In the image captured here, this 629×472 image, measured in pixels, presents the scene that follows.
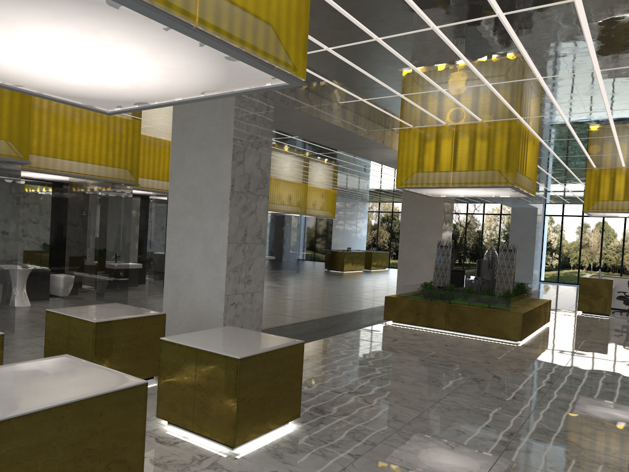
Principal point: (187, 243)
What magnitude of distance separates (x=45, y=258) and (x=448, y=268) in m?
13.1

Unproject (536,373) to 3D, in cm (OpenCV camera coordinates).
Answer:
(719, 268, 1080)

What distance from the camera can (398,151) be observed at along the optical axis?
15658 mm

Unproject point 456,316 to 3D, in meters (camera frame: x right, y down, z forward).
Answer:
(7.62, 2.07, 14.88)

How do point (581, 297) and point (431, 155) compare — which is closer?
point (431, 155)

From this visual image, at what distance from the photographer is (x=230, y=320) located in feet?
33.5

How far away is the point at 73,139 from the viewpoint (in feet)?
48.0

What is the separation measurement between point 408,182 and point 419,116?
222 cm

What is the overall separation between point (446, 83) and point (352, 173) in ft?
53.8

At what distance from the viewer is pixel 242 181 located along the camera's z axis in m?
10.3

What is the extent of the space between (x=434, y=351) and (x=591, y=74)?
21.4 feet

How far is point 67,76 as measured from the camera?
219 inches

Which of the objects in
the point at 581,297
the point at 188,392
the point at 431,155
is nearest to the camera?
the point at 188,392

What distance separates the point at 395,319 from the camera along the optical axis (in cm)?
1601

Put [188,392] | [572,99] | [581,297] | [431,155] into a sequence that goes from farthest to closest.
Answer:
1. [581,297]
2. [431,155]
3. [572,99]
4. [188,392]

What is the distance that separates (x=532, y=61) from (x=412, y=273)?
1271cm

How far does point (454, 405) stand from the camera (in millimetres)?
8425

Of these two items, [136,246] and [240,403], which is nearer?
[240,403]

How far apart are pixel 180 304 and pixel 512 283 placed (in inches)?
449

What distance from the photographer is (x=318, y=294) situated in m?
23.2

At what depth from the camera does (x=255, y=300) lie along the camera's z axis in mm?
10831

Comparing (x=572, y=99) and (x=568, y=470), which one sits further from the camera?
(x=572, y=99)

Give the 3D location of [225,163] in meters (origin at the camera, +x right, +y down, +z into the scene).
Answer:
(0.73, -1.54, 10.06)
